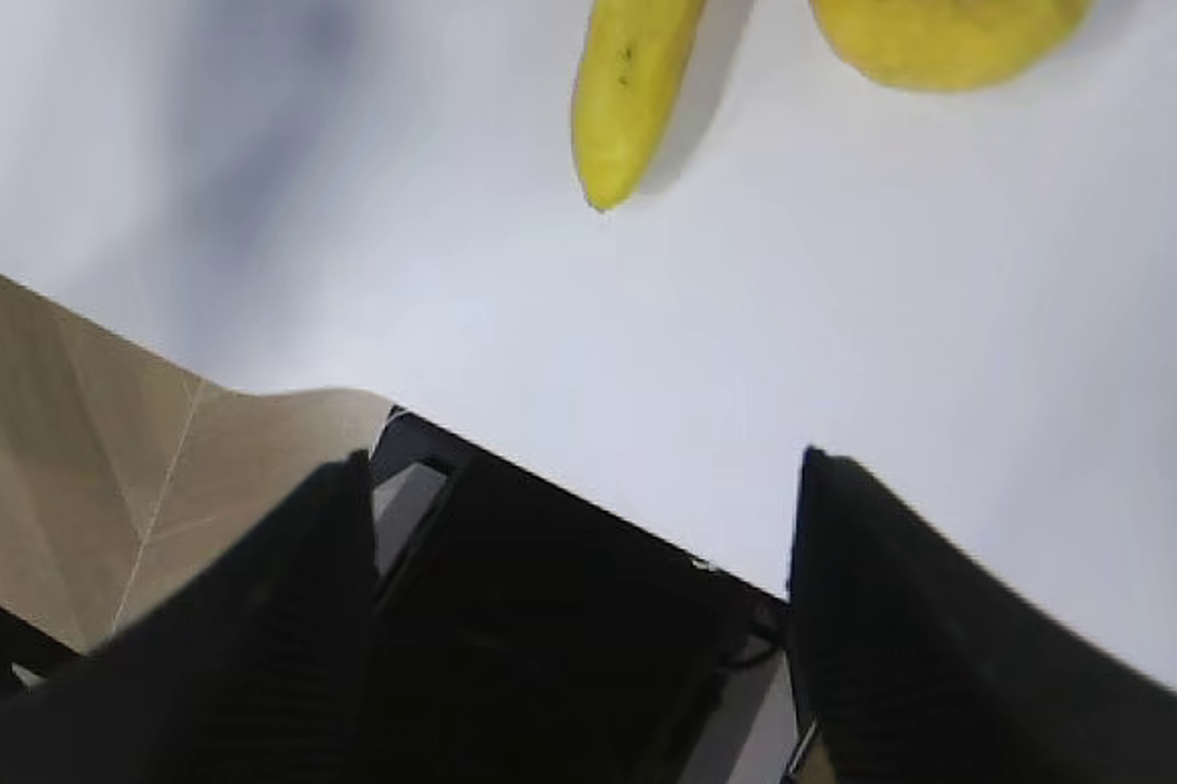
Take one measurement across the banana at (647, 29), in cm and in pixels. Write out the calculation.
True span: about 3.2 cm
Edges: (592, 10), (694, 45)
Span in pixels = sqrt((694 - 592)^2 + (45 - 10)^2) = 108 px
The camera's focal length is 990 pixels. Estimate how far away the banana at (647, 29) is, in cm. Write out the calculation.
Depth = focal length * true span / span in pixels = 990 * 3.2 / 108 = 29.3 cm
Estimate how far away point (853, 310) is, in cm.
31.5
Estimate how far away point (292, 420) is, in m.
1.26
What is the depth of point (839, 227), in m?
0.31
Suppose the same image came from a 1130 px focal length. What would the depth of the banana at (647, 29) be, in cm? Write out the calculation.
Depth = focal length * true span / span in pixels = 1130 * 3.2 / 108 = 33.5 cm
